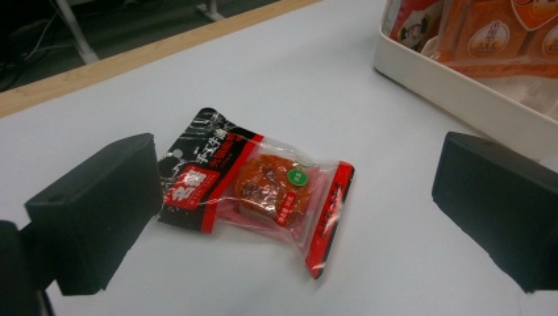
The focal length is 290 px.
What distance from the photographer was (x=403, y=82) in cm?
34.2

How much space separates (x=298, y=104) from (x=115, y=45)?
1.649 m

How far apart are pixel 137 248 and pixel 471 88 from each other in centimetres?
33.1

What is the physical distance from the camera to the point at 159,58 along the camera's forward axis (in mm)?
377

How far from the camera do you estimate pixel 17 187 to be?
9.16 inches

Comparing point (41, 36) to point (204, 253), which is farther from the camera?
point (41, 36)

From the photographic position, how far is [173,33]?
168.1 cm

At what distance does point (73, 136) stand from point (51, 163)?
0.112ft

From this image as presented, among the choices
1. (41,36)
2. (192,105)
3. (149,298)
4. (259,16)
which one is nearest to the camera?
(149,298)

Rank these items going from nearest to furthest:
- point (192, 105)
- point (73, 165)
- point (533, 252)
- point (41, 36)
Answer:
point (533, 252) < point (73, 165) < point (192, 105) < point (41, 36)

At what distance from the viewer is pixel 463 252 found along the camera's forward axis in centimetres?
22.0

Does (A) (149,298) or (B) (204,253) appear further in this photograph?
(B) (204,253)

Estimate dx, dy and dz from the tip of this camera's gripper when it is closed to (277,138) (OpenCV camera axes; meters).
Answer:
(-0.007, -0.015, 0.178)

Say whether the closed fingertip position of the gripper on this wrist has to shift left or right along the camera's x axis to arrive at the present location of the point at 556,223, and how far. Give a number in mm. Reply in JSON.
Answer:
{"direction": "right", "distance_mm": 51}

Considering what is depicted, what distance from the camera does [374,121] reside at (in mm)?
310

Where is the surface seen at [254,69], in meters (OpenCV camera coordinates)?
(-0.031, -0.112, 0.359)

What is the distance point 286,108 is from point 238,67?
0.307ft

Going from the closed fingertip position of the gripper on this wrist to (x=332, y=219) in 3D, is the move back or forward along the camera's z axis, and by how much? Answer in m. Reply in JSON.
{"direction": "forward", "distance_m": 0.110}

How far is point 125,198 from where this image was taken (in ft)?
0.229

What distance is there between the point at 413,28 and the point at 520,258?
0.317 m

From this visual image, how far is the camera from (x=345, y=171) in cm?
25.1

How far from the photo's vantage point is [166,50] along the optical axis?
1.297ft

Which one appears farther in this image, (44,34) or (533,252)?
(44,34)

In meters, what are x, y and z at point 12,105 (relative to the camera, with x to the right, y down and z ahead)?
(-0.292, -0.057, 0.311)

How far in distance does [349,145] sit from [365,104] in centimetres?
7.1

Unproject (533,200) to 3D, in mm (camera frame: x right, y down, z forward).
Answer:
(54, 9, 60)

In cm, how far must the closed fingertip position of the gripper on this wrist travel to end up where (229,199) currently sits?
11.7
